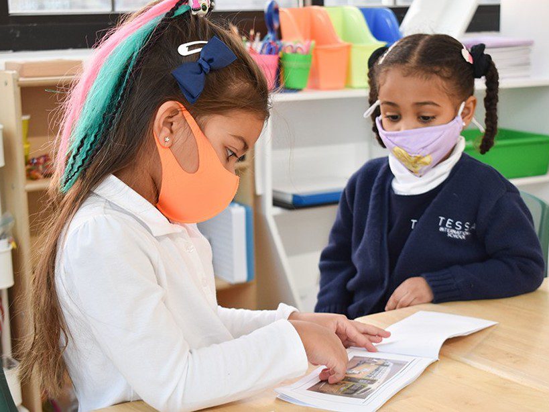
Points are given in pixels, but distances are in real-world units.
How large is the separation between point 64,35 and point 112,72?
5.57ft

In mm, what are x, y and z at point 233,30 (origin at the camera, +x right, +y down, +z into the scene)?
(-65, -281, 1224)

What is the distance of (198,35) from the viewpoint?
3.64ft

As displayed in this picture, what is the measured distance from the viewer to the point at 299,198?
102 inches

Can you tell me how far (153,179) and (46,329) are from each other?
0.84 feet

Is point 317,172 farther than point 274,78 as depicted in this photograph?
Yes

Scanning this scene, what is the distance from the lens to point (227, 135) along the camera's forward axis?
43.3 inches

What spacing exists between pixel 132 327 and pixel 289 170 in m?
1.97

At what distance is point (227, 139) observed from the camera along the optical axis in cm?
110

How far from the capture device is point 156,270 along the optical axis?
3.45 feet

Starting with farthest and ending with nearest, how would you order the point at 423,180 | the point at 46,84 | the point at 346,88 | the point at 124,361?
1. the point at 346,88
2. the point at 46,84
3. the point at 423,180
4. the point at 124,361

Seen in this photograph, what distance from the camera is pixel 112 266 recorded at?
97 centimetres

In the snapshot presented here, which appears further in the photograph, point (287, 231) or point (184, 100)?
point (287, 231)

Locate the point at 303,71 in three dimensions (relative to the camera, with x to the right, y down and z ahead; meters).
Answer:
(0.10, -0.45, 2.55)

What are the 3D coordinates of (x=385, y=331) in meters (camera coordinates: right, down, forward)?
(0.18, 0.21, 1.26)

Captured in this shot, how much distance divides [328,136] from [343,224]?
1.37 m

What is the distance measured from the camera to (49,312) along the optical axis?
1.04 meters

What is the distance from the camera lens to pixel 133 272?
3.20 ft

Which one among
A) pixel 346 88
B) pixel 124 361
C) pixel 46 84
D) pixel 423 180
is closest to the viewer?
pixel 124 361

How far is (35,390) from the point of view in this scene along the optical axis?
2196 mm

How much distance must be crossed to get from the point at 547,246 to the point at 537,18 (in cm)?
166

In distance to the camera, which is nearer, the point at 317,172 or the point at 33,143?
the point at 33,143

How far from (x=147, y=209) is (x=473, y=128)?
92.5 inches
